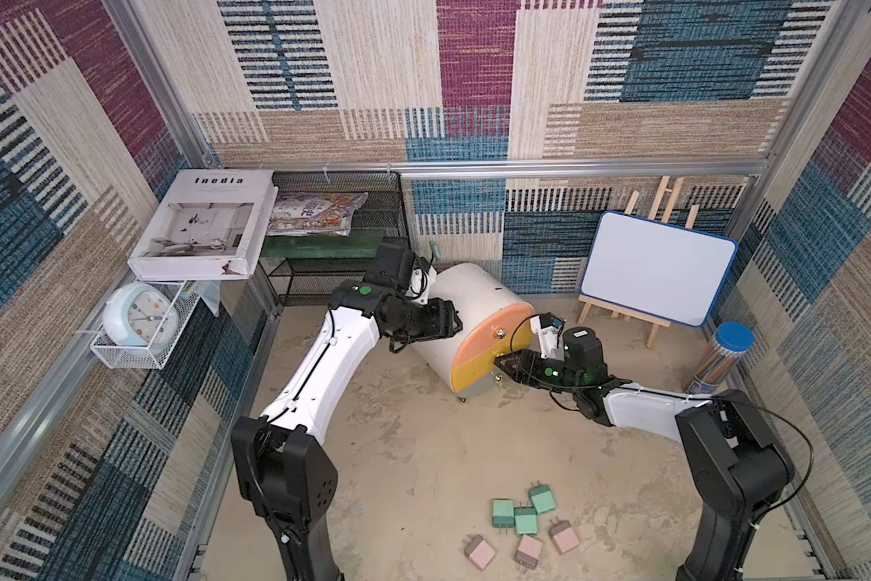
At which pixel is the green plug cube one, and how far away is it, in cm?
(543, 501), 86.5 cm
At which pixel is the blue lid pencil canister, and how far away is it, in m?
(732, 339), 0.876 m
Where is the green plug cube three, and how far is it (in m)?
(525, 517), 0.846 m
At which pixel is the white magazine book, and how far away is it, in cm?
(208, 224), 76.2 cm
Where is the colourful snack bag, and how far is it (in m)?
(294, 212), 0.860 m
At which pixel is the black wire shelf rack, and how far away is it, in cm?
(297, 269), 117.0 cm
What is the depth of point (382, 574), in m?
0.806
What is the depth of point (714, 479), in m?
0.515
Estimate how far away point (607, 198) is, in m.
1.050
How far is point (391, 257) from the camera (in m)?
0.667
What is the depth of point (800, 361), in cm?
91.1
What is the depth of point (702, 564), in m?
0.629
